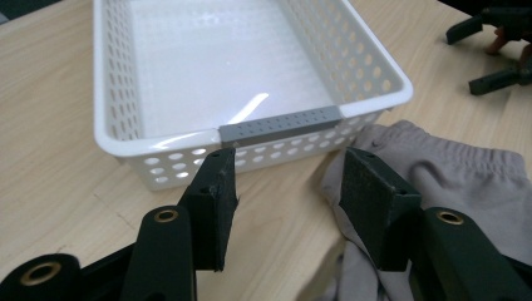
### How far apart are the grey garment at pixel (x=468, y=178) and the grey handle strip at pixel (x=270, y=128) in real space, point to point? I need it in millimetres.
137 millimetres.

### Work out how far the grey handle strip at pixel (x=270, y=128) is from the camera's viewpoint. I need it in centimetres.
16.3 centimetres.

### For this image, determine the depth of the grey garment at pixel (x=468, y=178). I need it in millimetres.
180 millimetres.

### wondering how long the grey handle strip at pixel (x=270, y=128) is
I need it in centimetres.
7.7 centimetres.

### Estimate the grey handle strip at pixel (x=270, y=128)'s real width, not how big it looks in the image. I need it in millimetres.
15 millimetres.

